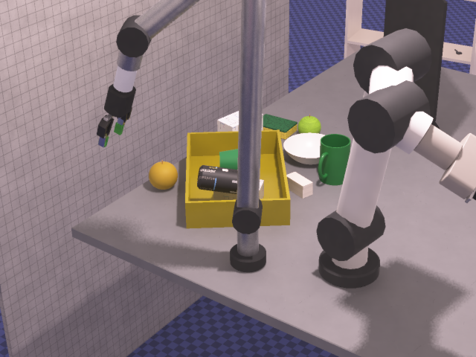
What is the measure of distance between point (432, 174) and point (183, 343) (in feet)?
4.035

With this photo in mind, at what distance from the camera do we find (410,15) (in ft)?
8.751

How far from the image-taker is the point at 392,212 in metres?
2.371

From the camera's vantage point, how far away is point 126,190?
299.7 cm

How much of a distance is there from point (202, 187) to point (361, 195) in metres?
0.486

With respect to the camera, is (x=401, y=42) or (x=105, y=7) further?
(x=105, y=7)

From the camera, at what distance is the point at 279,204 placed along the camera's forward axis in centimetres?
229.6

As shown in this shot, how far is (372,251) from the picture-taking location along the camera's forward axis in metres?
2.161

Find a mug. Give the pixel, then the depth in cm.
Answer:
(333, 158), 245.3 cm

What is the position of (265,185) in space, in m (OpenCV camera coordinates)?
(0.073, 0.019, 2.494)

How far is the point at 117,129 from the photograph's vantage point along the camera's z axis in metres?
2.066

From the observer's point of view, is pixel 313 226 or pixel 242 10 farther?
pixel 313 226

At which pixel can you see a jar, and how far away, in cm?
(217, 179), 231.4 cm

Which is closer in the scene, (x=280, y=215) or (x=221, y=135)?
(x=280, y=215)

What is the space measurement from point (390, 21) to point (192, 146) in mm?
765

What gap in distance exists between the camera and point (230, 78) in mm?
3294

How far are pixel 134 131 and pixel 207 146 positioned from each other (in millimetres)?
398

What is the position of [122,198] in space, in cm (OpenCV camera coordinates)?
(-30.6, 5.4, 245.2)

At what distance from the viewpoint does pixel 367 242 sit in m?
2.062
